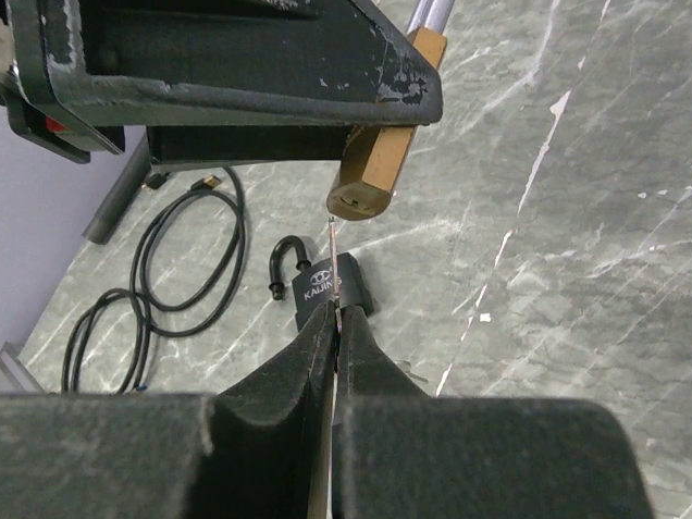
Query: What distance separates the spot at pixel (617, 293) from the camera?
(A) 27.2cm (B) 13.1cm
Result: A
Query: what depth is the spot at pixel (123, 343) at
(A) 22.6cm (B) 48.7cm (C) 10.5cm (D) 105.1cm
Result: B
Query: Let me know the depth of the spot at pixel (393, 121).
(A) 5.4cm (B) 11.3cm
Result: B
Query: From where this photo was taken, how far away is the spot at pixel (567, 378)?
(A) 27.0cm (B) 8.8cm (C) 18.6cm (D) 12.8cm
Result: A
